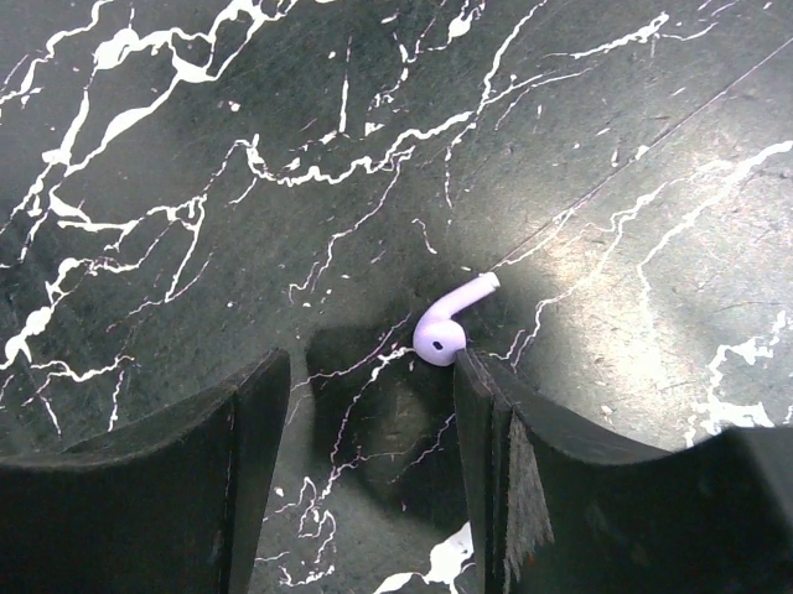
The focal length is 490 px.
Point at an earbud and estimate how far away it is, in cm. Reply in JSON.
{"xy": [439, 337], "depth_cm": 15.0}
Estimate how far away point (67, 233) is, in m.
0.190
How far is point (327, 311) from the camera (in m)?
0.165
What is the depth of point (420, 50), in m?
0.157
